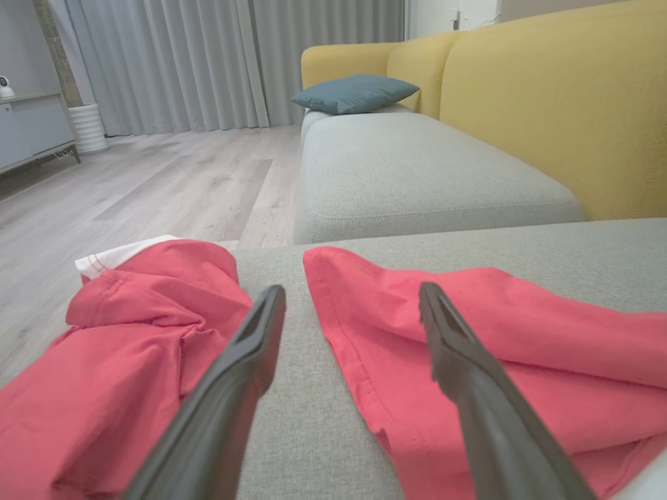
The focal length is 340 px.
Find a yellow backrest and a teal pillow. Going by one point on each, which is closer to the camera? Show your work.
Yellow backrest: pixel (600, 103), depth ≈ 63.7 cm
Teal pillow: pixel (353, 94), depth ≈ 156.5 cm
Depths: 63.7 < 156.5
Closer to the camera: yellow backrest
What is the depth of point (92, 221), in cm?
151.2
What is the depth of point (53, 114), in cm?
224.7
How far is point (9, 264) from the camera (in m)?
1.20
